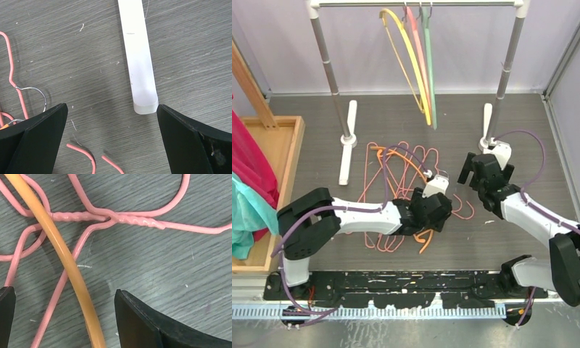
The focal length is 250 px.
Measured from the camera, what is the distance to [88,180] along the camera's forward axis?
0.16 m

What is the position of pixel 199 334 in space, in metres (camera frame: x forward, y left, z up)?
(0.086, -0.026, -0.024)

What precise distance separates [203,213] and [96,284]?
0.08 meters

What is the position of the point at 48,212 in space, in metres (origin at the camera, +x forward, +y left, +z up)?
(0.150, 0.042, 0.030)

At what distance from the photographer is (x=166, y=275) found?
0.18m

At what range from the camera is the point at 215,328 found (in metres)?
0.19

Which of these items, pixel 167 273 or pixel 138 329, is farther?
pixel 167 273

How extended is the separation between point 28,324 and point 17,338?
1.2 centimetres

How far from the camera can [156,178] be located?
0.17m

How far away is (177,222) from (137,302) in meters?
0.07

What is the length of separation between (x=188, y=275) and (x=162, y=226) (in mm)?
38

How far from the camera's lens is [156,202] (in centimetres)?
16.8

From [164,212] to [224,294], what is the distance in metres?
0.07

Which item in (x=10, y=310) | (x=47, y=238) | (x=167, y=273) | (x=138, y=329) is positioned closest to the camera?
(x=138, y=329)

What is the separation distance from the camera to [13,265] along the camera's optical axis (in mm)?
149

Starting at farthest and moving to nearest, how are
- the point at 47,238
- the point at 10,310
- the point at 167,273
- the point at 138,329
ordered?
the point at 167,273 → the point at 47,238 → the point at 10,310 → the point at 138,329

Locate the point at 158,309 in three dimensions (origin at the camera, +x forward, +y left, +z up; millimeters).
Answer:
(177, -28, -33)

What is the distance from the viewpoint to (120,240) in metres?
0.17

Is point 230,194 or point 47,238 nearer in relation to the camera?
point 47,238

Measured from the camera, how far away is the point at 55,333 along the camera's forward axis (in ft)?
0.53

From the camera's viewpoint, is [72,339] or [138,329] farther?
[72,339]

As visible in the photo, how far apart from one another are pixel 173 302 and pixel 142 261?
1.40 inches

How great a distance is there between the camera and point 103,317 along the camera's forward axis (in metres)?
0.17
